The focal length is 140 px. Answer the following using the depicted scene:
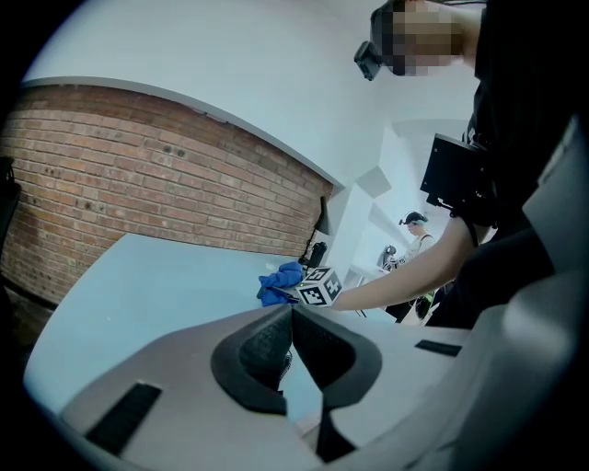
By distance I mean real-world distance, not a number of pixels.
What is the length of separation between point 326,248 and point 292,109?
2.803 feet

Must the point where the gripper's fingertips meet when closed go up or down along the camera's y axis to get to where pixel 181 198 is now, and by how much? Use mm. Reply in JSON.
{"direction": "up", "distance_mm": 237}

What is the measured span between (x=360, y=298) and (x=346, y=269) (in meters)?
1.068

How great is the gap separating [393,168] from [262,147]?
1.136 meters

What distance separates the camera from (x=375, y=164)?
873 millimetres

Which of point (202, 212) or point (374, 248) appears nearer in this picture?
point (202, 212)

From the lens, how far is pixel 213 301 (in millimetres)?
372

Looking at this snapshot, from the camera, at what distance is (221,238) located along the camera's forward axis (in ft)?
2.470

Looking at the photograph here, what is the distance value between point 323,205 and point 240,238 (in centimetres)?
59.7

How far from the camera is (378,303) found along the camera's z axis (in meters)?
0.306

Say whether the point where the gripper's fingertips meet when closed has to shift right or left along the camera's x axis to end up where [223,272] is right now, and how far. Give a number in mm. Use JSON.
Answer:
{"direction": "left", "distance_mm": 312}

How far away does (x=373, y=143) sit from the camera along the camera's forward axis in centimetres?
89.4

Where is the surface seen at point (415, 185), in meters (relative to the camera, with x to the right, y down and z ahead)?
(2.479, -1.020, 2.250)

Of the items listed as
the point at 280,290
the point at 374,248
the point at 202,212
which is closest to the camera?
the point at 280,290

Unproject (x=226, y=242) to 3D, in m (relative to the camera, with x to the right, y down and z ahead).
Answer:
(-0.405, 0.045, 0.778)

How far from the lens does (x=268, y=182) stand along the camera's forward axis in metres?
0.818

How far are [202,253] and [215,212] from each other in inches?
9.01

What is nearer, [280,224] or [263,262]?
[263,262]

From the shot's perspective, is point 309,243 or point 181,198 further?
point 309,243

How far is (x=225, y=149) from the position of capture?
2.032ft

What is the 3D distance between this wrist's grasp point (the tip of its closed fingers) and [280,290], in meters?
0.272

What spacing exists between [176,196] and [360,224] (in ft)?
4.472

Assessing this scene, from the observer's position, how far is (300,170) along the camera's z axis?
922mm

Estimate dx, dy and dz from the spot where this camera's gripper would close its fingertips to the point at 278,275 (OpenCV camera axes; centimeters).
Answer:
(-5.3, 5.6, 25.4)

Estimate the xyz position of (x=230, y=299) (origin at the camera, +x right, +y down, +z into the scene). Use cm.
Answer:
(-21.2, 21.4, 41.1)

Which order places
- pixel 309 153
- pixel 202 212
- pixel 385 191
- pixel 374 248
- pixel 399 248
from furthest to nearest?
1. pixel 399 248
2. pixel 374 248
3. pixel 385 191
4. pixel 309 153
5. pixel 202 212

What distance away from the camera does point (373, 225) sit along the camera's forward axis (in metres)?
2.055
